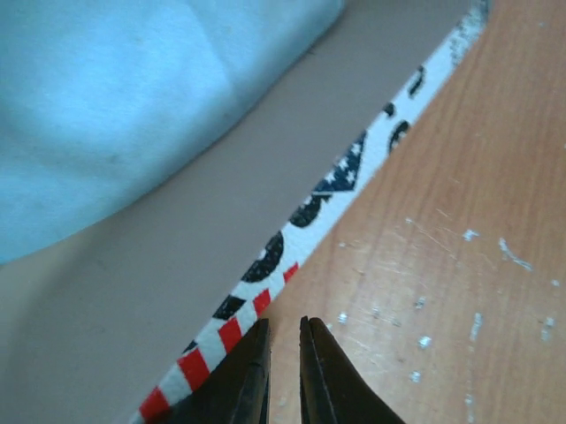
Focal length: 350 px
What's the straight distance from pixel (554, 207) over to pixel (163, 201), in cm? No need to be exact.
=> Just about 17 cm.
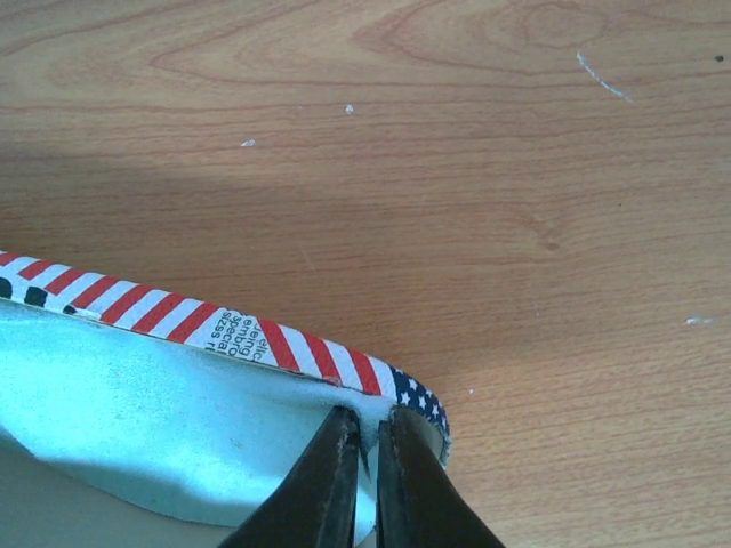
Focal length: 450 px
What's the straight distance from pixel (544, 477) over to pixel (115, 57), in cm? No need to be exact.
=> Just about 20 cm.
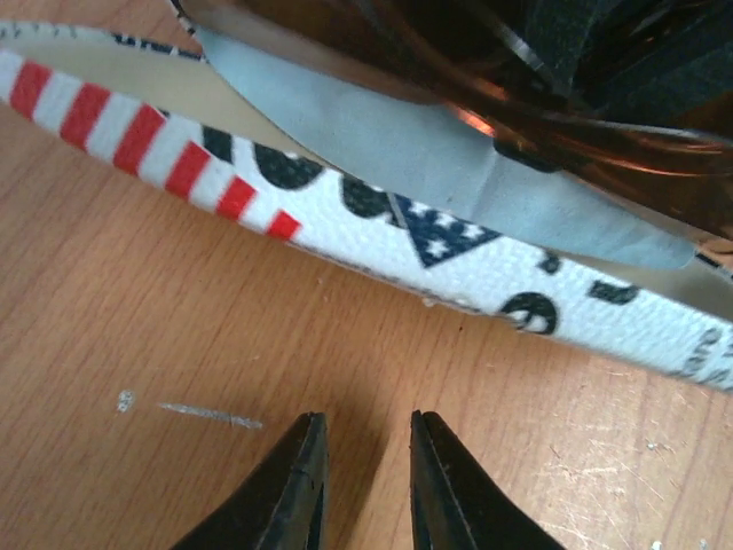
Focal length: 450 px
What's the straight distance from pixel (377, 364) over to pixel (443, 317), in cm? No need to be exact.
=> Just about 2 cm.
